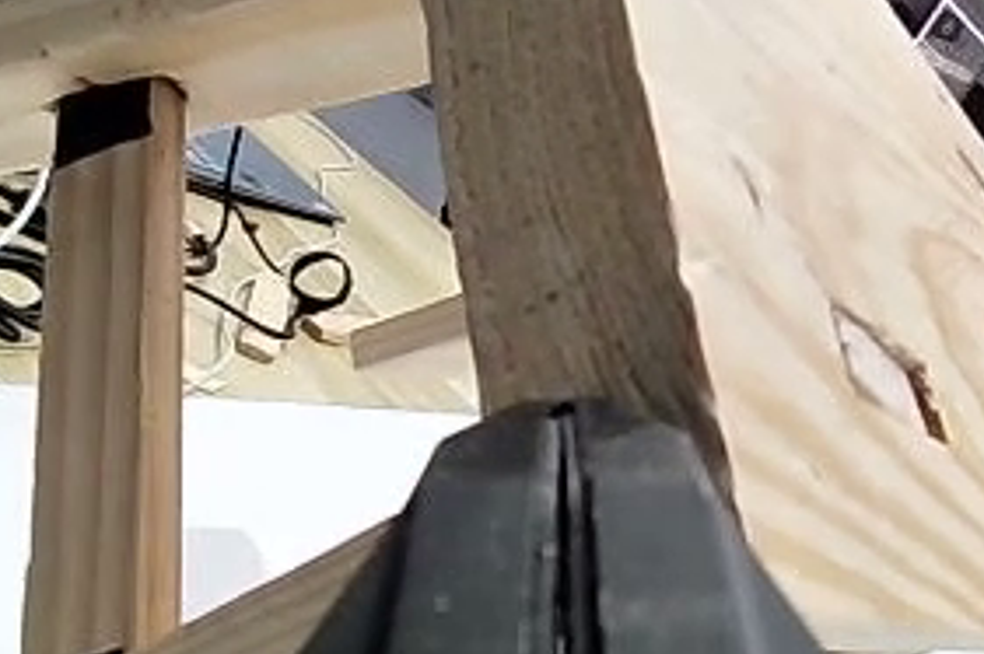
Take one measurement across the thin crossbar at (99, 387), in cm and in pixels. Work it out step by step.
Physical span: about 2.4 cm
Edges: (42, 385), (181, 392)
Apparent span = sqrt((181 - 42)^2 + (392 - 385)^2) = 139 px
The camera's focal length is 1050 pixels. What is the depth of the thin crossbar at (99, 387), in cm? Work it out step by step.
Depth = focal length * physical span / apparent span = 1050 * 2.4 / 139 = 18.1 cm
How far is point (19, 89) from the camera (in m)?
0.21
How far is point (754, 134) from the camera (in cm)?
12.9
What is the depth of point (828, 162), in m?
0.15
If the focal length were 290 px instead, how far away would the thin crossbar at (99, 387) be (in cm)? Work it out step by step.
Depth = focal length * physical span / apparent span = 290 * 2.4 / 139 = 5.0 cm
